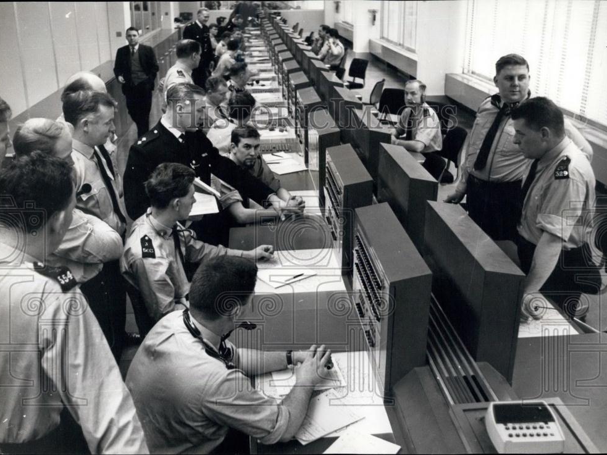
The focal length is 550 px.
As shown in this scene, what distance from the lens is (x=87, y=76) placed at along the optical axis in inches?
146

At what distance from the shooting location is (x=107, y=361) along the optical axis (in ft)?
4.50

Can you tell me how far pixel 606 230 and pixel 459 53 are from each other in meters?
1.72

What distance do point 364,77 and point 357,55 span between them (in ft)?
6.55

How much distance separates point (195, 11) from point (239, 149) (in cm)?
1420

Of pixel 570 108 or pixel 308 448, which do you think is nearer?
pixel 308 448

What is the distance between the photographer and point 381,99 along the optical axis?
6423 millimetres

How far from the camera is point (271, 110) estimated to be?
19.2 ft

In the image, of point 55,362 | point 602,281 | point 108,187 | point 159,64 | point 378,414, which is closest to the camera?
point 55,362

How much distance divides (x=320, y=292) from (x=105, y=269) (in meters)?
1.24

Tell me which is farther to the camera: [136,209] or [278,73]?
[278,73]

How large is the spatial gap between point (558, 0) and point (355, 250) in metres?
1.19

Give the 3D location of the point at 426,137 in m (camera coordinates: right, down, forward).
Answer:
(0.98, -0.72, 4.39)

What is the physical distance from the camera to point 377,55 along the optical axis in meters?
9.70

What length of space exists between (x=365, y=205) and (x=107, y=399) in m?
1.15

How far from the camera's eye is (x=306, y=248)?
2803mm

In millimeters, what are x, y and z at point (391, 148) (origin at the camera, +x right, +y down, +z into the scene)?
(340, -307, 2144)

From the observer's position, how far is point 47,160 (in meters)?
1.59

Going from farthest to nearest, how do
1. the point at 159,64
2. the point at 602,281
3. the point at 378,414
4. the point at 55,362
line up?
the point at 159,64 > the point at 602,281 > the point at 378,414 > the point at 55,362

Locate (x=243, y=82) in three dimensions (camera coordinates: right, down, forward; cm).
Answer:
(-64, -154, 588)

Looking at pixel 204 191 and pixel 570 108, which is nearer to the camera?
pixel 570 108

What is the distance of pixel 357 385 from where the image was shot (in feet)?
5.73

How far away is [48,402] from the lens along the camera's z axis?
1432 millimetres
